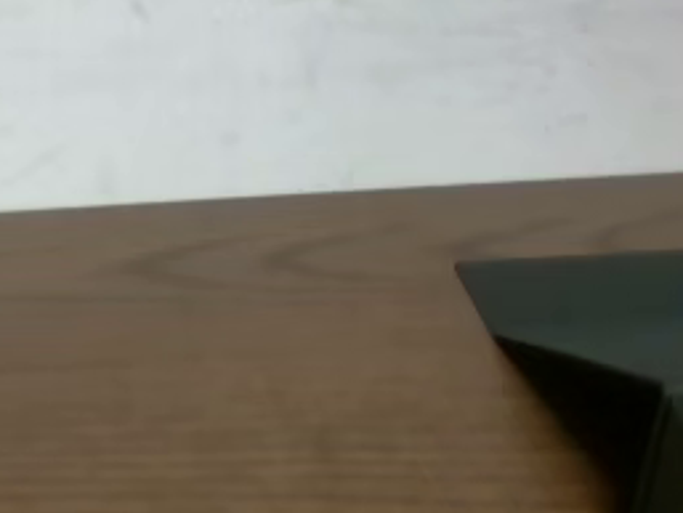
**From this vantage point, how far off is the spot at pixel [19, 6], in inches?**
21.2in from the camera.

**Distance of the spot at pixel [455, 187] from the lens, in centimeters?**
Its depth is about 63.5cm.

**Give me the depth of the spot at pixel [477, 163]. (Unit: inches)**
Maybe 24.9in.

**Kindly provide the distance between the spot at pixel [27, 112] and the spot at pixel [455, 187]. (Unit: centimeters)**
It comes to 30.1cm.

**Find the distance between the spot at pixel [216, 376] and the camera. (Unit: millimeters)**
The depth is 423mm.

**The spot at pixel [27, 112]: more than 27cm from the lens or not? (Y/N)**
Y

